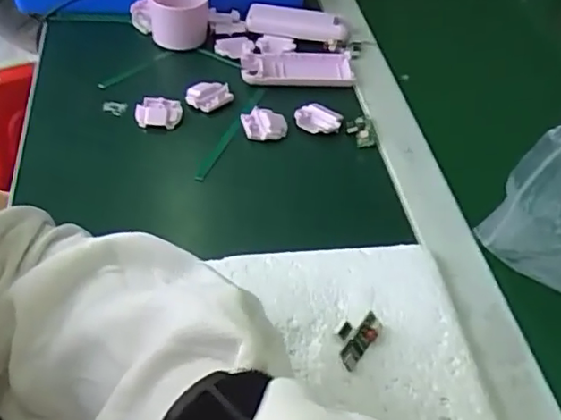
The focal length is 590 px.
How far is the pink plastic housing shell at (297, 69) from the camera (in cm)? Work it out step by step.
Endpoints: (240, 71), (354, 73)
Actual size ≈ 11.1 cm
Size in the image = √((354 − 240)² + (73 − 71)²) = 114 px
Depth = focal length × actual size / size in the image = 590 × 11.1 / 114 = 57.4 cm
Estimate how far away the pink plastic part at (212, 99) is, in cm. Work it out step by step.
Endpoints: (184, 97), (233, 97)
Actual size ≈ 4.5 cm
Size in the image = 233 − 184 = 49 px
Depth = focal length × actual size / size in the image = 590 × 4.5 / 49 = 54.2 cm
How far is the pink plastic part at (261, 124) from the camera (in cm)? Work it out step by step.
Endpoints: (241, 124), (287, 124)
Actual size ≈ 4.0 cm
Size in the image = 287 − 241 = 46 px
Depth = focal length × actual size / size in the image = 590 × 4.0 / 46 = 51.3 cm
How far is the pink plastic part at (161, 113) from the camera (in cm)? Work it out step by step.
Endpoints: (134, 111), (182, 114)
Actual size ≈ 4.2 cm
Size in the image = √((182 − 134)² + (114 − 111)²) = 48 px
Depth = focal length × actual size / size in the image = 590 × 4.2 / 48 = 51.6 cm
